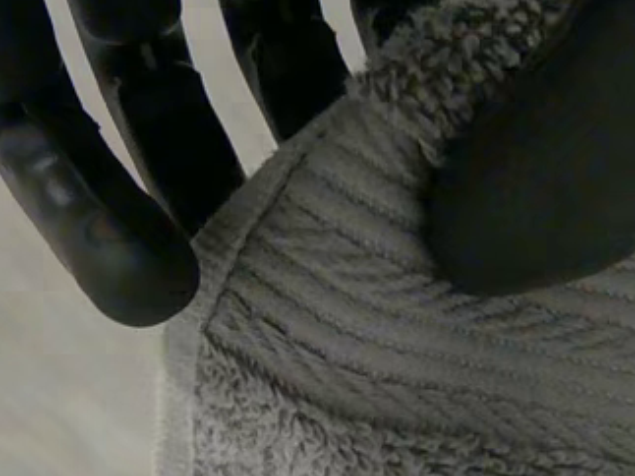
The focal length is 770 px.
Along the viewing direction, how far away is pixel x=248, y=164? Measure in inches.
Close to 23.6 in.
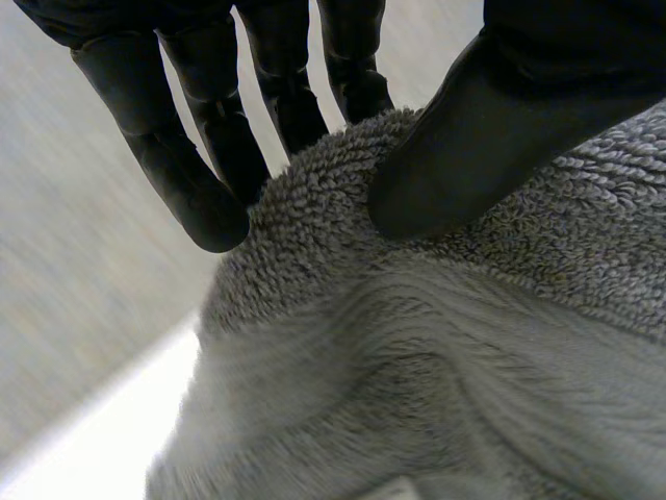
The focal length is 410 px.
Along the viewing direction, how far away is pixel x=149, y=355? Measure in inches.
Close to 25.0 in.
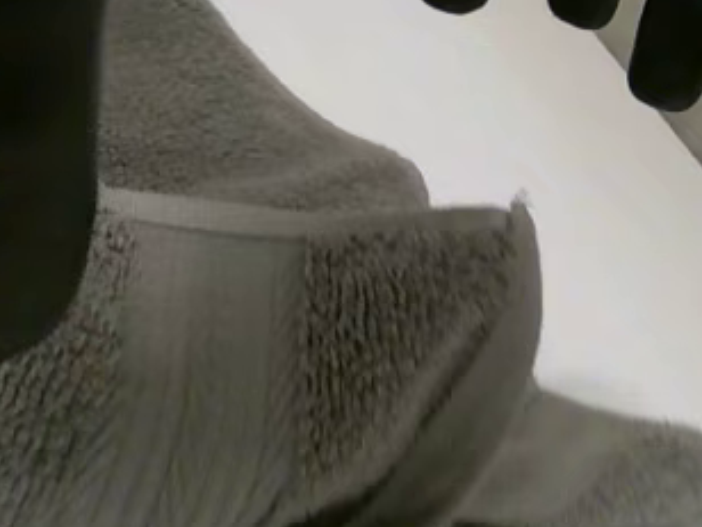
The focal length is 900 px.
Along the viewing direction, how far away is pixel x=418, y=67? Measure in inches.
Close to 20.2 in.
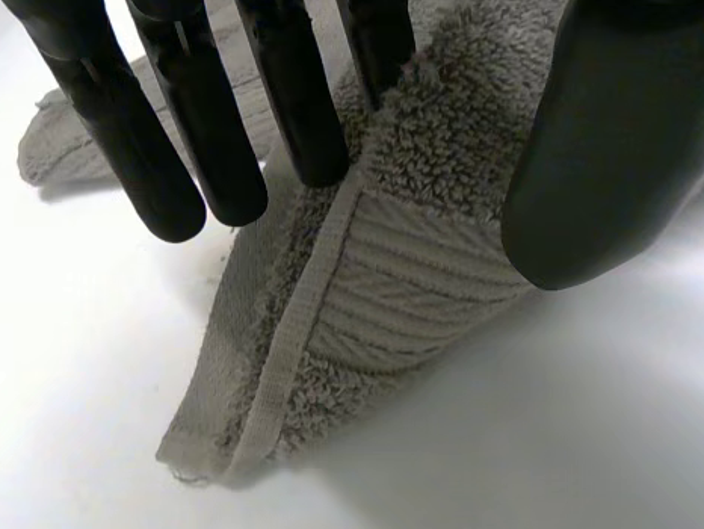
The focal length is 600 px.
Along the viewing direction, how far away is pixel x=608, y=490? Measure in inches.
Close to 5.7 in.
